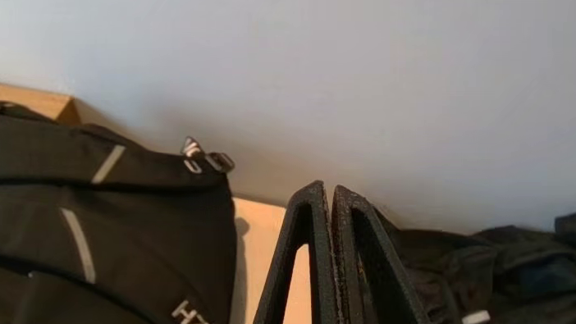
Please tell me the depth of the point at (x=541, y=207) as seen from the camera. -> 28.1 inches
Is the point at (x=18, y=252) nearer to the camera than the point at (x=486, y=48), or the other way round? -> The point at (x=18, y=252)
Give me the range from the camera to the point at (x=56, y=100). -> 30.4 inches
Determine whether the point at (x=230, y=15) is positioned at a distance of less than 10 inches from the camera. -> No
Tell me the distance from the camera to the point at (x=426, y=215). -> 30.6 inches
Can you tell how far the point at (x=59, y=270) is from the camera? -> 18.9 inches
